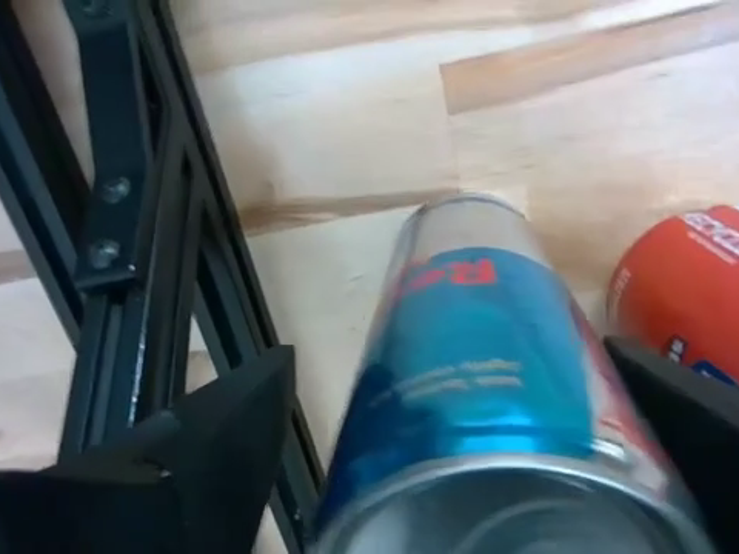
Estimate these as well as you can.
The black frame rail seen at column 128, row 231: how much farther than the slim blue can seen at column 490, row 383? 7.3 centimetres
The point at column 285, row 205: how much farther than the point at column 167, row 367? 5.4 centimetres
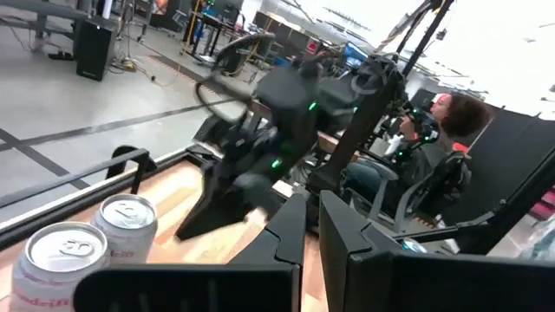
The point at column 464, row 46: how much farther than the point at column 260, row 260? 422.1 centimetres
